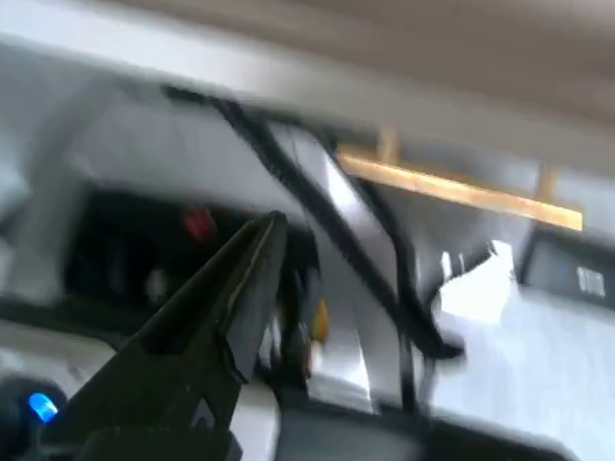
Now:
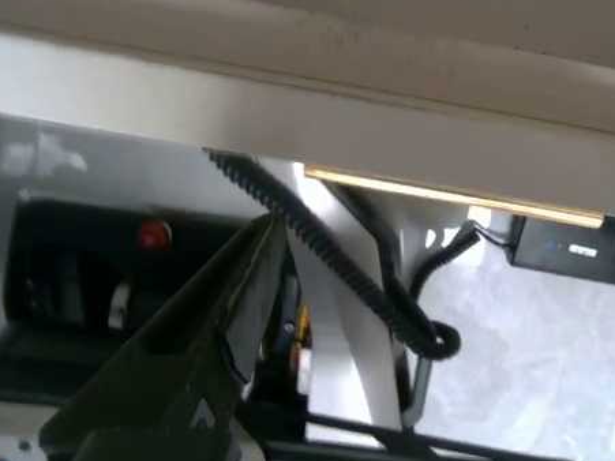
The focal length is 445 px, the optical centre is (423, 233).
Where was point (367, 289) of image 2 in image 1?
[382, 290]
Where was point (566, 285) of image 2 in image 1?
[573, 314]
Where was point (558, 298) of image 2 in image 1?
[564, 325]
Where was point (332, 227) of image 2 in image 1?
[354, 224]
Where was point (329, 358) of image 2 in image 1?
[341, 353]
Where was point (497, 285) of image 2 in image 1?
[506, 311]
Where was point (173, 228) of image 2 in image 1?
[214, 222]
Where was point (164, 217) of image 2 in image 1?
[207, 211]
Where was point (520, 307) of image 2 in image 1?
[527, 332]
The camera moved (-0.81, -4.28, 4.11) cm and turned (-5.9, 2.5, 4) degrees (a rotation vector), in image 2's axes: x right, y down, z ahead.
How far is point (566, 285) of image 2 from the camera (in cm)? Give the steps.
Same point in image 1: (573, 314)
Lens distortion: small
Corrected for the turn = (573, 314) rotated by (5.9, -2.5, -4) degrees = (554, 257)
Shift in y = 257 − 285 = -28 px
Pixels from centre = 257 − 233 = 24 px
Depth = (focal length × move down − pixels from centre × move ahead) ÷ shift = (445 × (-4.28) − 24 × 4.11) ÷ (-28) = (-1904.6 − 98.64) ÷ (-28) = -2003.24 ÷ (-28) = 71.5 cm
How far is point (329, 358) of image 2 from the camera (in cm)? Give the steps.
Same point in image 1: (341, 353)
Lens distortion: small
Corrected for the turn = (341, 353) rotated by (5.9, -2.5, -4) degrees = (330, 312)
Shift in y = 312 − 358 = -46 px
Pixels from centre = 312 − 233 = 79 px
Depth = (focal length × move down − pixels from centre × move ahead) ÷ shift = (445 × (-4.28) − 79 × 4.11) ÷ (-46) = (-1904.6 − 324.69) ÷ (-46) = -2229.29 ÷ (-46) = 48.5 cm
